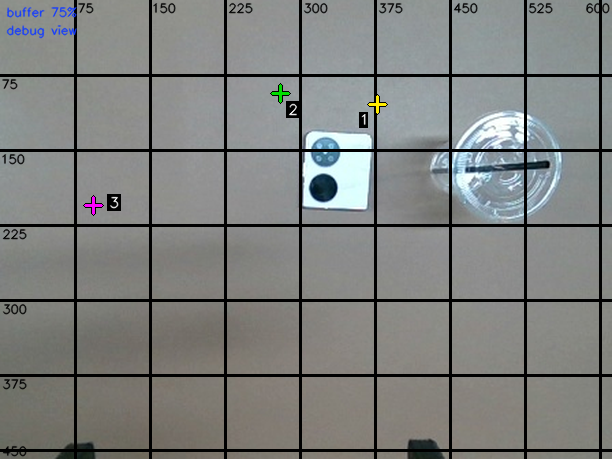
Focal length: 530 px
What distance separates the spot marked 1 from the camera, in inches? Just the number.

23.6

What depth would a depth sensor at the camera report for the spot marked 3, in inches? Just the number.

23.7

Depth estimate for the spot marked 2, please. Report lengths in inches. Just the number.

23.4

